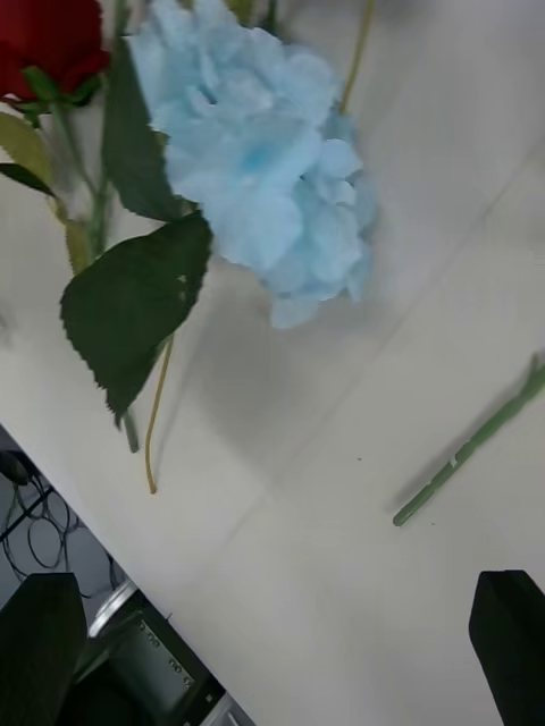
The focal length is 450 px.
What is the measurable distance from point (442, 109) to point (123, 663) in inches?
22.54

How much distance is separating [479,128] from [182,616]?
392 millimetres

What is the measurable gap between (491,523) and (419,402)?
7.2cm

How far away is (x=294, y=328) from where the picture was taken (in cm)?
26.2

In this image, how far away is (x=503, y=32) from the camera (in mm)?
187

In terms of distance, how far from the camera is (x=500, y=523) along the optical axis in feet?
0.745

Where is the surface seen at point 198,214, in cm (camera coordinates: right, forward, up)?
(-2.8, 18.1, 6.1)

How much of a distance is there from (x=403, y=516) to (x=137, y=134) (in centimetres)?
23.8

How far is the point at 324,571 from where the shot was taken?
11.28 inches

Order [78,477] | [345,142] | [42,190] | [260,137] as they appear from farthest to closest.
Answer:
[78,477] > [42,190] > [345,142] > [260,137]

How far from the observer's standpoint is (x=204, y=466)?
0.319 meters

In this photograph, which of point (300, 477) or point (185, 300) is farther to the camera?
point (300, 477)

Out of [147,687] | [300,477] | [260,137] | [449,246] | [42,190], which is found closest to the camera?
[260,137]

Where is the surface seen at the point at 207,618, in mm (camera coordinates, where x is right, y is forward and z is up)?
(-47, 350, -201)

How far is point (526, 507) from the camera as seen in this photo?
21.9cm

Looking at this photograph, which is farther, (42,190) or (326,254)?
(42,190)

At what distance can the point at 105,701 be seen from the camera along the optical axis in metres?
0.441

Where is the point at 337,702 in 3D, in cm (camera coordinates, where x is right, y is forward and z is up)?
(4.9, 30.3, -23.3)

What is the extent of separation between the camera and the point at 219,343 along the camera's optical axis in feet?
0.955

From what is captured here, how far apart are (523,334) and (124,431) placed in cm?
28.4

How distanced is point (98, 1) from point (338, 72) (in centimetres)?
16.3

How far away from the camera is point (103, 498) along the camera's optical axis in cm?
38.5

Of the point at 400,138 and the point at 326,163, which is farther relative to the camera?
the point at 400,138
